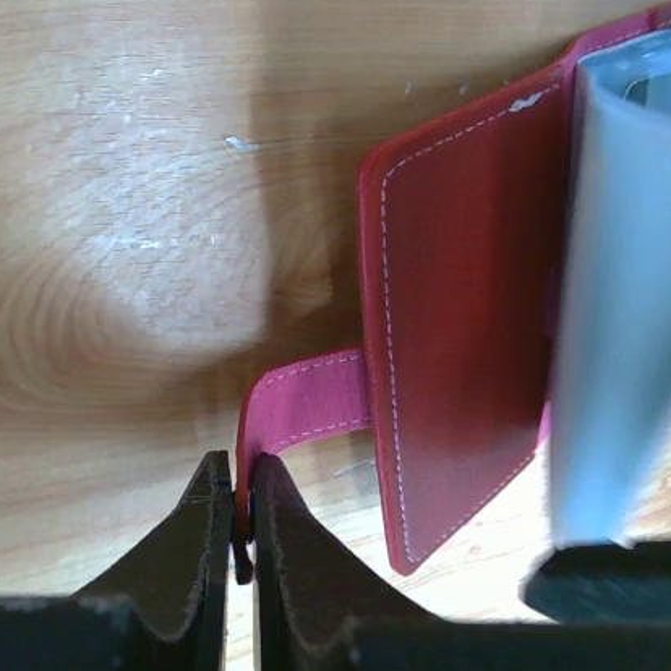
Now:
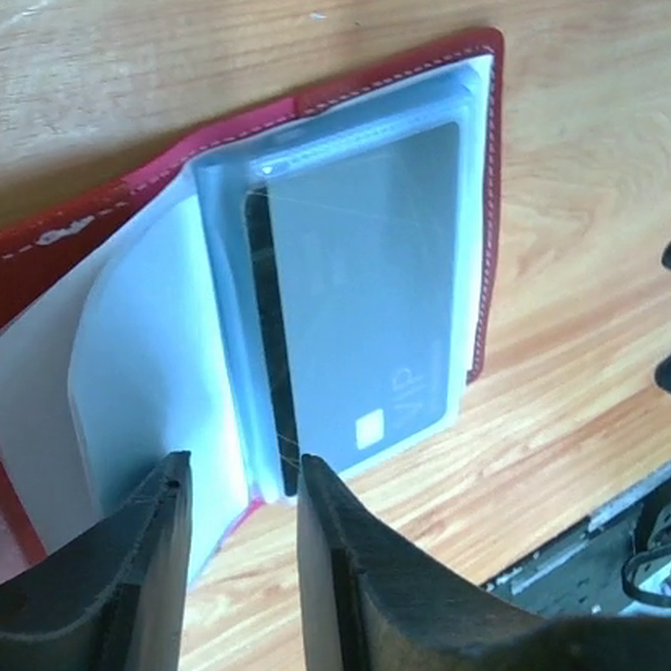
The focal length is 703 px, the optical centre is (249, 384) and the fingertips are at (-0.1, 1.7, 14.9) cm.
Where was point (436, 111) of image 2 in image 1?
out of view
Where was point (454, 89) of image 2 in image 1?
out of view
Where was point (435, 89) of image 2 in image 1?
out of view
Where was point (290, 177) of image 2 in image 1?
[667, 72]
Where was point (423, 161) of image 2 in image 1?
out of view
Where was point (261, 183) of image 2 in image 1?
[643, 77]
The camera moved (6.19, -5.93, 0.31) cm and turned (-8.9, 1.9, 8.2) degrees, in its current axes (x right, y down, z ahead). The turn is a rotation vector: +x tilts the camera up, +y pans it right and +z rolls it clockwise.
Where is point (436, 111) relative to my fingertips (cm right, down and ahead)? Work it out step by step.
In image 1: out of view, so can't triangulate
Estimated depth ≈ 14.8 cm
Right of the camera = (x − centre x) × depth ÷ focal length = (436 − 249) × 14.8 ÷ 703 = 3.9 cm
Down from the camera = (y − centre y) × depth ÷ focal length = (111 − 384) × 14.8 ÷ 703 = -5.7 cm
Offset = (right, down, depth) − fingertips = (3.9, -5.7, 14.8) − (-0.1, 1.7, 14.9) = (4.0, -7.4, -0.1) cm
Is that point where the fingertips would close? no
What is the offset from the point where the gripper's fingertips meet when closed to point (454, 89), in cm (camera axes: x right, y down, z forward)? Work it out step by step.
In image 1: out of view, so can't triangulate
Estimated depth ≈ 15.0 cm
Right of the camera = (x − centre x) × depth ÷ focal length = (454 − 249) × 15.0 ÷ 703 = 4.4 cm
Down from the camera = (y − centre y) × depth ÷ focal length = (89 − 384) × 15.0 ÷ 703 = -6.3 cm
Offset = (right, down, depth) − fingertips = (4.4, -6.3, 15.0) − (-0.1, 1.7, 14.9) = (4.5, -8.0, 0.1) cm
Is that point where the fingertips would close? no
